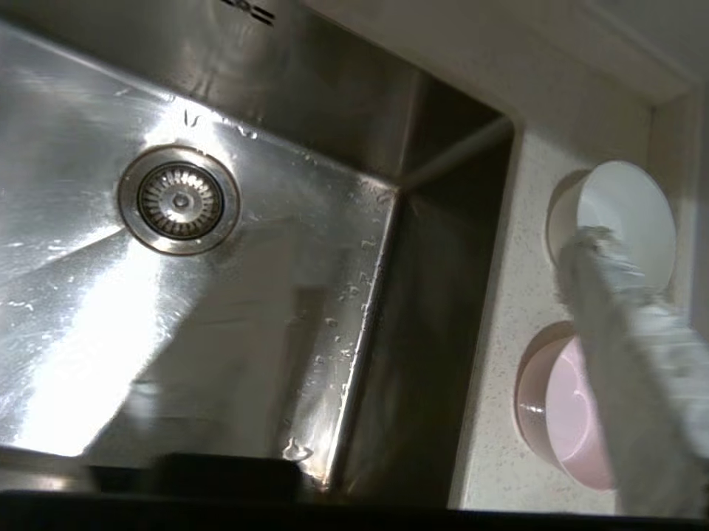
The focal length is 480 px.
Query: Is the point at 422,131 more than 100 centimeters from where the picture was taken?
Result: No
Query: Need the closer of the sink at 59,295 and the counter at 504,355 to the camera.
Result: counter
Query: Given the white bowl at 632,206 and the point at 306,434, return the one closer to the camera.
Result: white bowl at 632,206
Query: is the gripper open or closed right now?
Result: Can't tell from this view, since no clear pair of jaws is visible.
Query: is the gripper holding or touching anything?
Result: Not clear, there's a blurry whitish crinkled shape up close on the right but I can't tell if it's held or part of the gripper.
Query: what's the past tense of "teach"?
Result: The past tense of "teach" is "taught".
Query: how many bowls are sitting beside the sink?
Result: There are two bowls beside the sink.
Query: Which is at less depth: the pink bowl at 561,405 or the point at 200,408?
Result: pink bowl at 561,405
